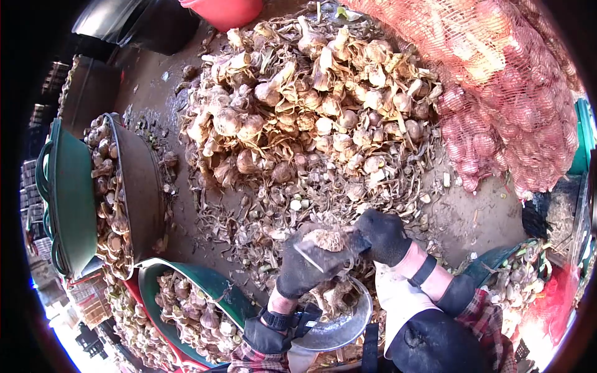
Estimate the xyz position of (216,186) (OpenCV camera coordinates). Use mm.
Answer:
(-285, -17, 522)

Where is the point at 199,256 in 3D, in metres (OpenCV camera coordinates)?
(-0.395, 0.228, 0.565)

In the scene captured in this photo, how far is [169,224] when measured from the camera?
0.569 metres

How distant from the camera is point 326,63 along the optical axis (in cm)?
33.0

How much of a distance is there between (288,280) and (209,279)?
0.387 metres

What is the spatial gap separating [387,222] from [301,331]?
238 mm

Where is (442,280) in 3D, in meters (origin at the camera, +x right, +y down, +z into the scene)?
(0.221, 0.149, 0.242)

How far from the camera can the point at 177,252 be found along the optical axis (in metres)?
0.577

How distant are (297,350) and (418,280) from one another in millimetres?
408

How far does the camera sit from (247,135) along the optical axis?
34.1 centimetres

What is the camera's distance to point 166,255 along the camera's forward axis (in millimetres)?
598

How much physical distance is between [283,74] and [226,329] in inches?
26.30

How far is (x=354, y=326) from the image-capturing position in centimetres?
44.9

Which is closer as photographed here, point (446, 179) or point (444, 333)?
point (444, 333)

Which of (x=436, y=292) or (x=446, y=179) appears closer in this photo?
(x=436, y=292)

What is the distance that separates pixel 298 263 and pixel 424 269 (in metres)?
0.209

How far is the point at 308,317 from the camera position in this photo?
0.872 ft

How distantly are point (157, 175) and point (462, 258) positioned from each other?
1.080 metres

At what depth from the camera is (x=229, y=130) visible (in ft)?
0.992

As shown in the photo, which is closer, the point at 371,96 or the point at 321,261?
the point at 321,261

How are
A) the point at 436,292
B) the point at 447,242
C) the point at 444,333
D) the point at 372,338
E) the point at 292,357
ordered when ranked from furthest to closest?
the point at 447,242
the point at 292,357
the point at 372,338
the point at 436,292
the point at 444,333

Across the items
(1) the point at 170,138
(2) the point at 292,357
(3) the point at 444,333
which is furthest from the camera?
(1) the point at 170,138

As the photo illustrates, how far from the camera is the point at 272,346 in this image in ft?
0.771
